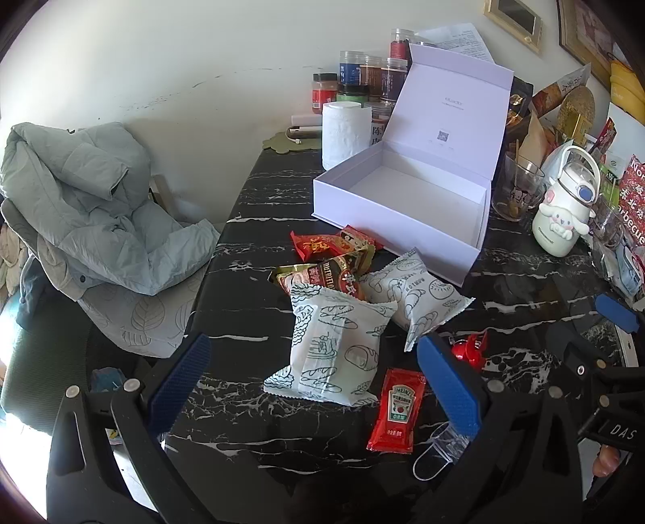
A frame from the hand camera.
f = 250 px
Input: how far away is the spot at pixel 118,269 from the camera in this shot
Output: Estimated at 18.0 inches.
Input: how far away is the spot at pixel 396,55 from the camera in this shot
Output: Estimated at 16.5 inches.
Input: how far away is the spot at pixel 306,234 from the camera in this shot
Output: Estimated at 12.8 inches.
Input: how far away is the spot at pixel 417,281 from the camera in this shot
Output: Estimated at 8.1 inches.
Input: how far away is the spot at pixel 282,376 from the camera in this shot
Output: Estimated at 6.6 inches.
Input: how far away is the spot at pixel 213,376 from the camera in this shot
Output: Estimated at 7.7 inches.
